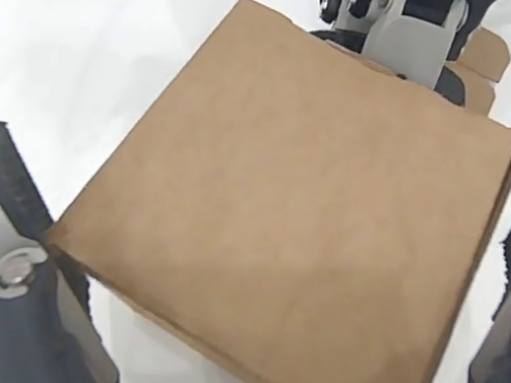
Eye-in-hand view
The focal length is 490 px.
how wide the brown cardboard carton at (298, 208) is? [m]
About 0.081 metres
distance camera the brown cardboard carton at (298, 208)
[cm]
About 10.4 centimetres
